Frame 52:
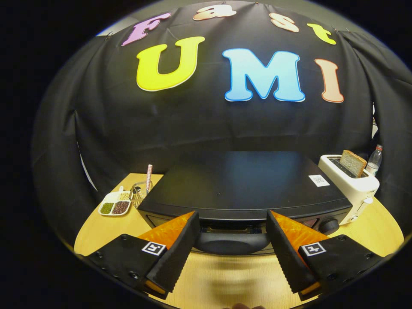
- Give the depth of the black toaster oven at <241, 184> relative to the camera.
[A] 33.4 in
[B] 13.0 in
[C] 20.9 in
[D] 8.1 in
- D
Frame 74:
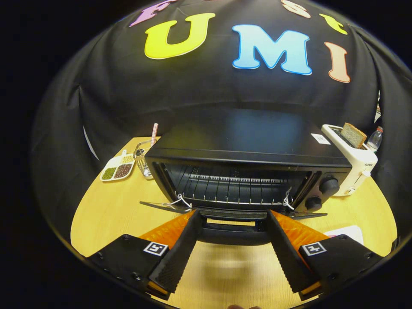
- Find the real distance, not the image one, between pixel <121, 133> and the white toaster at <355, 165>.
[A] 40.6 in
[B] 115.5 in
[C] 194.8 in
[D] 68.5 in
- A
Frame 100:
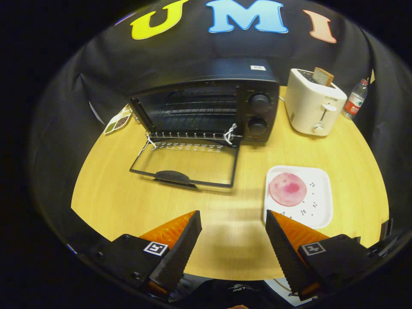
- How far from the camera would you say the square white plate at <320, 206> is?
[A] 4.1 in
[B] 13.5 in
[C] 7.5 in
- C
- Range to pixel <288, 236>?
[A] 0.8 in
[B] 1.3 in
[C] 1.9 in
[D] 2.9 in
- D
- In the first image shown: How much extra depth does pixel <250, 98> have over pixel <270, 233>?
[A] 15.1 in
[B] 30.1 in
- A
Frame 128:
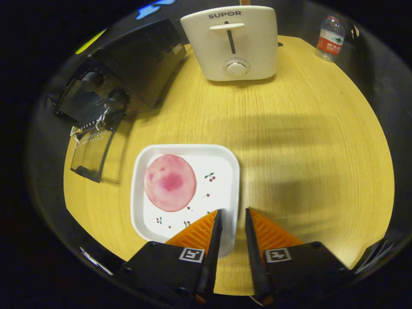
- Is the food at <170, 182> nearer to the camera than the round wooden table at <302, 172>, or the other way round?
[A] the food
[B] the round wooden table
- B
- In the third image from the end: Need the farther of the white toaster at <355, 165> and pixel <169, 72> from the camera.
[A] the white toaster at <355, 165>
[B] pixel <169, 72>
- B
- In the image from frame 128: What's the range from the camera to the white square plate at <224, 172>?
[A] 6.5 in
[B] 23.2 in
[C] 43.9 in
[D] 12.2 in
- A
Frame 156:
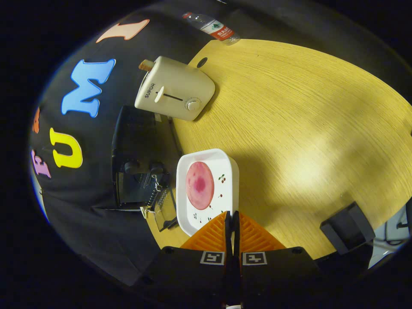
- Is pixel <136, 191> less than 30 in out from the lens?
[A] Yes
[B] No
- A
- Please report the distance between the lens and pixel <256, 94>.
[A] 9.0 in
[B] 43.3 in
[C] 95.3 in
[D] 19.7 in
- A
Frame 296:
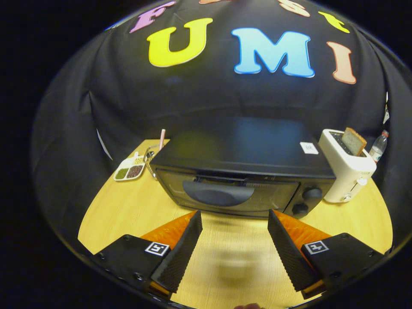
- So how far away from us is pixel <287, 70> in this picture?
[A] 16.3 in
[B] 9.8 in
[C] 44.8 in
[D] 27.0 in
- A
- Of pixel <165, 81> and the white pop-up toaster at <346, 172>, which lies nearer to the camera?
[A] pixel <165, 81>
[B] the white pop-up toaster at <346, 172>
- B
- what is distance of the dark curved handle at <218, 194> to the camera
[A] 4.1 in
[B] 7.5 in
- B
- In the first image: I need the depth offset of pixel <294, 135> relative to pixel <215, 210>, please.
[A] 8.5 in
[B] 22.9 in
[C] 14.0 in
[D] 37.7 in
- C
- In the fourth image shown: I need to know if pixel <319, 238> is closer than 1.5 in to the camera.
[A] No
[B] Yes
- A
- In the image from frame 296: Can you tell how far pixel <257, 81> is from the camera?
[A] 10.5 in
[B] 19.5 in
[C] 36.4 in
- B
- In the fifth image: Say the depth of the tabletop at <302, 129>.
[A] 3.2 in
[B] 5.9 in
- B
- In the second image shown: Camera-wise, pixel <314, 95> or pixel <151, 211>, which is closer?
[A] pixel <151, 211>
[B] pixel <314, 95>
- A
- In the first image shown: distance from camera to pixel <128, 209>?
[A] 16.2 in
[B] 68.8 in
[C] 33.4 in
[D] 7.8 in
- A
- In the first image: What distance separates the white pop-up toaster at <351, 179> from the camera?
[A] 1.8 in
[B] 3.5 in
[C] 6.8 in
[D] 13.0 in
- C
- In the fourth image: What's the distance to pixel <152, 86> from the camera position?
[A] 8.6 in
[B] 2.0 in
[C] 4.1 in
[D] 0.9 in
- A
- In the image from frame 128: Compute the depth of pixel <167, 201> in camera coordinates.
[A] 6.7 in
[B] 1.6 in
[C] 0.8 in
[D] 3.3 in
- A
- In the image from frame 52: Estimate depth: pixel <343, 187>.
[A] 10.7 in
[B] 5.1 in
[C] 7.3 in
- C
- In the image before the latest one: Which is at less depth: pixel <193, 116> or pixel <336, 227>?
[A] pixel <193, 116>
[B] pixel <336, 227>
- B
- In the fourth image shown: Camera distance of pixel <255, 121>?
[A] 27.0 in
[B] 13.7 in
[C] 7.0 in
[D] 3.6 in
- C
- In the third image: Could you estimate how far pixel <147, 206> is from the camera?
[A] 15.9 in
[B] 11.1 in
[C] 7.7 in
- B
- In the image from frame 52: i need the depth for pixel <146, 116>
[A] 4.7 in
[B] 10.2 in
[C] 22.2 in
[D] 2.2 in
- C
